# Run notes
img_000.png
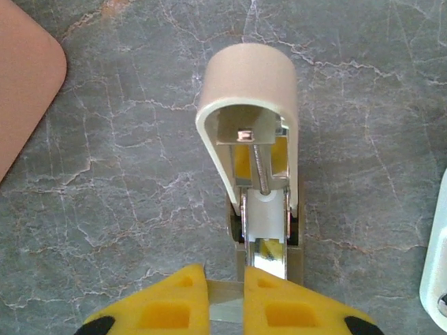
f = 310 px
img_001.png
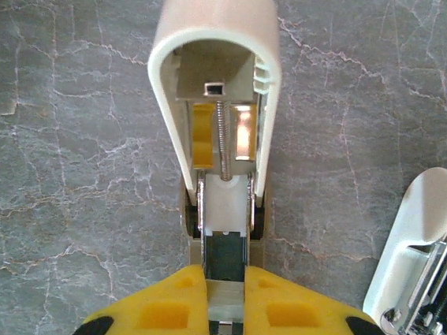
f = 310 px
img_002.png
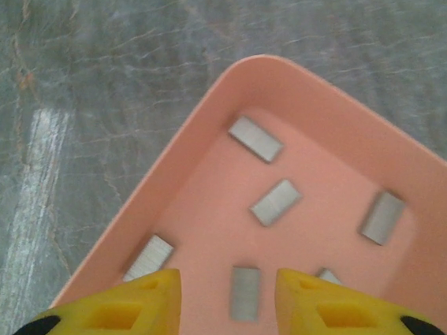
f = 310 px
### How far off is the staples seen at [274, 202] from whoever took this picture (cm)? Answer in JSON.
{"estimate_cm": 15.4}

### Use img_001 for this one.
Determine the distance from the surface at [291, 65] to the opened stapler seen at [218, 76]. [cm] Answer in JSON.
{"estimate_cm": 6.3}

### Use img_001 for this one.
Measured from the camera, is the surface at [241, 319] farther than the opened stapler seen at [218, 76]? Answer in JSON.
{"estimate": true}

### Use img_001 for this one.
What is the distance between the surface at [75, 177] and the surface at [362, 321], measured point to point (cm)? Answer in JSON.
{"estimate_cm": 10.6}

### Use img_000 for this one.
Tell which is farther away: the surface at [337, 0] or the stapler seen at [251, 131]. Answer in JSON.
{"estimate": "surface at [337, 0]"}

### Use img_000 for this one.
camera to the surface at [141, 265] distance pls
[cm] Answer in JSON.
{"estimate_cm": 14.5}

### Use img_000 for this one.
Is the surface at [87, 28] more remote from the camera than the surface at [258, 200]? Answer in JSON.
{"estimate": true}

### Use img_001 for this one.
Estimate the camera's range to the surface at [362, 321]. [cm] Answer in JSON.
{"estimate_cm": 6.1}

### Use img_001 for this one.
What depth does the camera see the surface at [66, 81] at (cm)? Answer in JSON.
{"estimate_cm": 11.7}

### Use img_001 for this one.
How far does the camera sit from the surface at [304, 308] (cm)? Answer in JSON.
{"estimate_cm": 7.0}

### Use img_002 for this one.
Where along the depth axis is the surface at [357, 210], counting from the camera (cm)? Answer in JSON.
{"estimate_cm": 16.0}

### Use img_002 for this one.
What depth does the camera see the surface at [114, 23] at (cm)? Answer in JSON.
{"estimate_cm": 17.4}

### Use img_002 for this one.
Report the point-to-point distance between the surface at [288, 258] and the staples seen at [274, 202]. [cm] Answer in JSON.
{"estimate_cm": 2.9}

